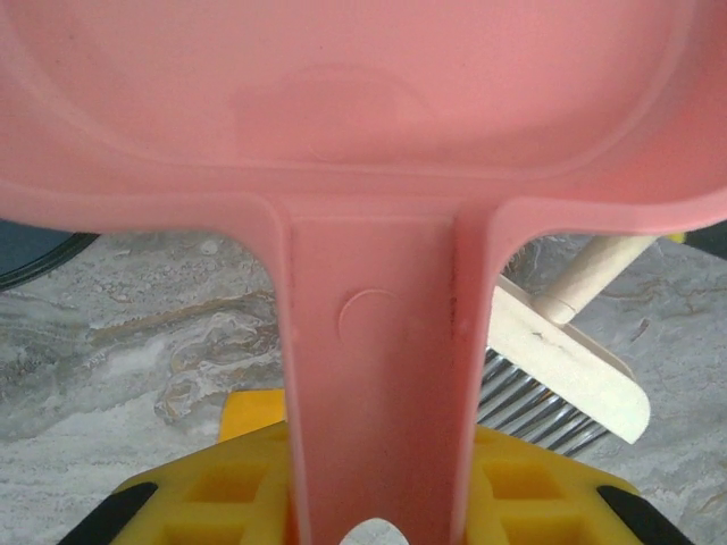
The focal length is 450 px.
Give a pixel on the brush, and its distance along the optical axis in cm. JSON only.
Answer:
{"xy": [568, 363], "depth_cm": 22.6}

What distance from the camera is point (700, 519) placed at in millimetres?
318

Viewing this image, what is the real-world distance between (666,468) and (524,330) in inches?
8.02

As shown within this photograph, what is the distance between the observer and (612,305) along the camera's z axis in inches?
13.48

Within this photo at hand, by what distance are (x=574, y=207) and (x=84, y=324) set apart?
0.988 feet

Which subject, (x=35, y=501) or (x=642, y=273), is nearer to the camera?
(x=35, y=501)

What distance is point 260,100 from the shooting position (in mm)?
82

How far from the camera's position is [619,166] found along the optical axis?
0.252ft

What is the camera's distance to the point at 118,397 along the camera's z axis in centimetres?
26.8

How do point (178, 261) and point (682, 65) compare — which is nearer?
point (682, 65)

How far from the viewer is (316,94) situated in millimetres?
82

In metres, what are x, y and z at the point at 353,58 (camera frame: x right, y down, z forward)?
(-0.003, -0.040, 0.082)

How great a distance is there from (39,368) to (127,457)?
0.075 meters

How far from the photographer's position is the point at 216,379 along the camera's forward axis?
0.280 m

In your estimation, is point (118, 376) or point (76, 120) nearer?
point (76, 120)

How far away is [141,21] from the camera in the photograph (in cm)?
7.7

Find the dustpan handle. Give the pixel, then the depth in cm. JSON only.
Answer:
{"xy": [375, 386], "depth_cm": 5.8}

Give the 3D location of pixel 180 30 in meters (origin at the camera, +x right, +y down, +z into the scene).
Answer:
(-0.033, -0.043, 0.078)

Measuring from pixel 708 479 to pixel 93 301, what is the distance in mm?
446
